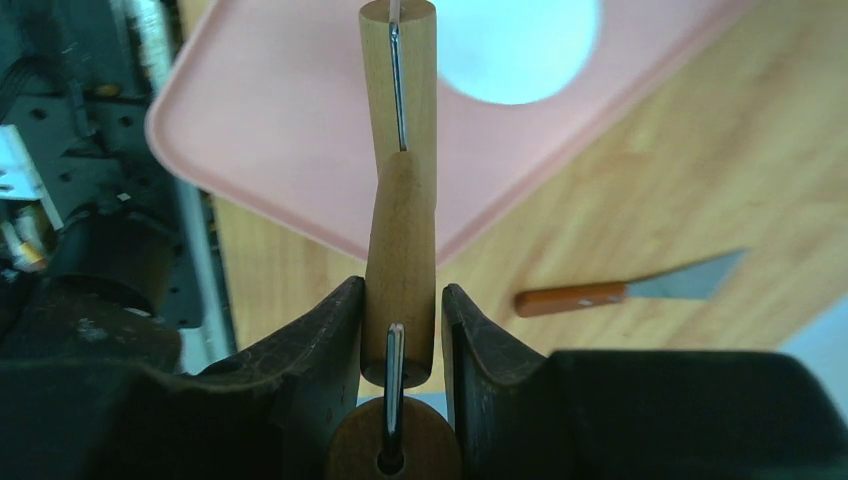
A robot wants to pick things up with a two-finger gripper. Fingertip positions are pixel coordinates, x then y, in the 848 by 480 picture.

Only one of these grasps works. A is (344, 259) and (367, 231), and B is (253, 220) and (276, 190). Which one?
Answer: B

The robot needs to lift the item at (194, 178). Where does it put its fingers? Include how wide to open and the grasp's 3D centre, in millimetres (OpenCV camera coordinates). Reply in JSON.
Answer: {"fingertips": [[276, 229], [296, 205]], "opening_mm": 26, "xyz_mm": [-94, -14, 301]}

